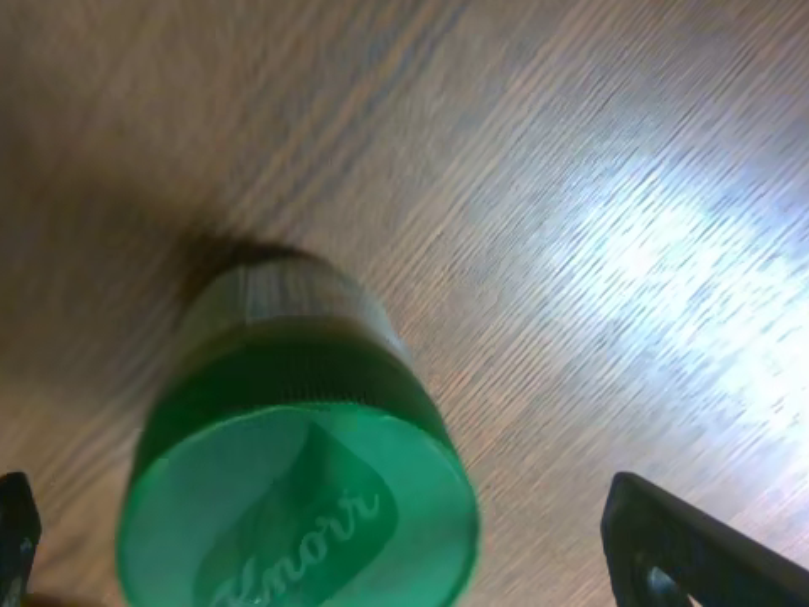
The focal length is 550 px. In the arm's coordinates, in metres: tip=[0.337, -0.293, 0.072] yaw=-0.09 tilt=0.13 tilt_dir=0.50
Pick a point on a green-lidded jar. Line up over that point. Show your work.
Green-lidded jar: at (302, 498)
Spot straight below the gripper: (324, 502)
Error right in the image ≈ -0.004 m
Error up in the image ≈ 0.002 m
Image right, in the arm's axes = (cos(yaw), sin(yaw)) = (cos(-0.09), sin(-0.09)) = (0.996, -0.090)
Image up, in the arm's axes = (-sin(yaw), cos(yaw)) = (0.090, 0.996)
Move = error right · image right + error up · image up = -0.004 · (0.996, -0.090) + 0.002 · (0.090, 0.996) = (-0.004, 0.002) m
New position = tip + move = (0.337, -0.293) + (-0.004, 0.002) = (0.333, -0.291) m
Distance to move = √((-0.004)² + 0.002²) = 0.004 m
Lined up before moving (within 0.02 m)? 0.004 < 0.02, so yes
